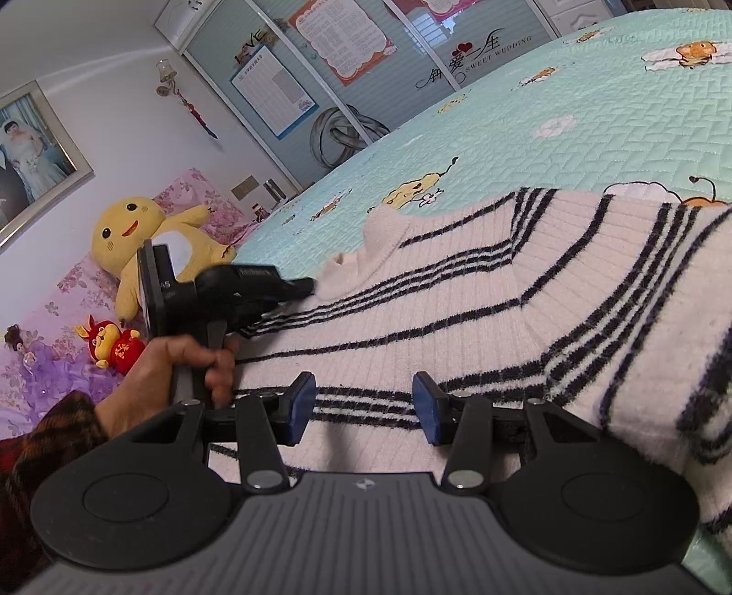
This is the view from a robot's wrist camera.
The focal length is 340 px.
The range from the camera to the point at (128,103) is 1.469 m.
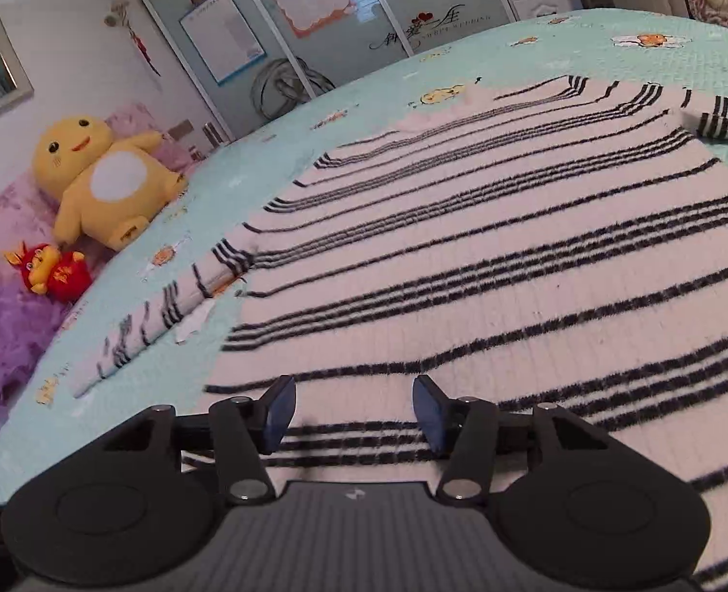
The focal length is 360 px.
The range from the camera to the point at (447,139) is 0.329 m.
